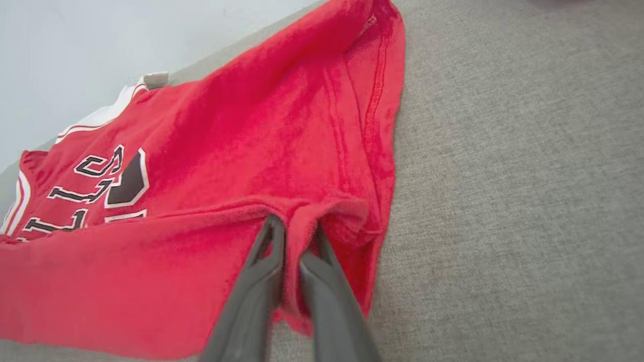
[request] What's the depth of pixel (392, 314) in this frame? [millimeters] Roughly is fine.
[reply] Approximately 118 millimetres.
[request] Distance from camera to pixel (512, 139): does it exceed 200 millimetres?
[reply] No.
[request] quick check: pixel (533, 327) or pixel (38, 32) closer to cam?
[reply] Pixel (533, 327).
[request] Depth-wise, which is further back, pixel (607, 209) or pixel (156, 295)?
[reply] Pixel (156, 295).
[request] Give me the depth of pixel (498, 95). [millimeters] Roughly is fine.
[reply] Approximately 157 millimetres.
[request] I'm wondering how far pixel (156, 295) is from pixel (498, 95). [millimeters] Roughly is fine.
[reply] Approximately 199 millimetres.
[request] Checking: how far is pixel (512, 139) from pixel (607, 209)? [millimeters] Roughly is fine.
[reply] Approximately 44 millimetres.
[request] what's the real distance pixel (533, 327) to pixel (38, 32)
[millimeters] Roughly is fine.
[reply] Approximately 787 millimetres.
